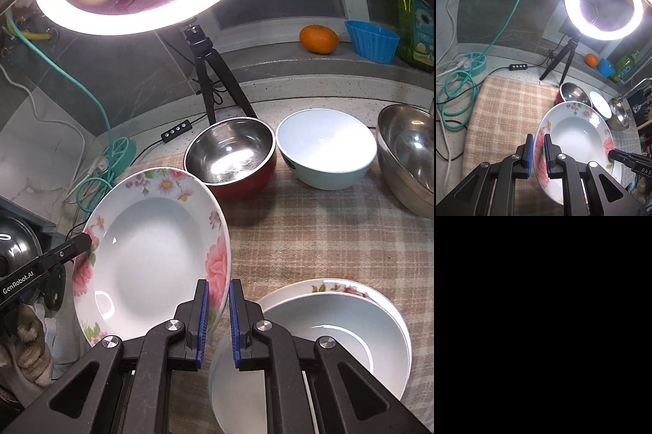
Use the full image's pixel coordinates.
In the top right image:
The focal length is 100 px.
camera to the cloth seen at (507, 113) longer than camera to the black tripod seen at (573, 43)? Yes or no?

No

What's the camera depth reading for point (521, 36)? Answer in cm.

Approx. 30.7 centimeters

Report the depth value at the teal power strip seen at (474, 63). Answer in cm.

Approx. 25.9 centimeters

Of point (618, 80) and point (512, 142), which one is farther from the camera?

Point (618, 80)

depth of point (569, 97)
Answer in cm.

Approx. 30.7 centimeters

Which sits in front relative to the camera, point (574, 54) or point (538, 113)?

Point (538, 113)

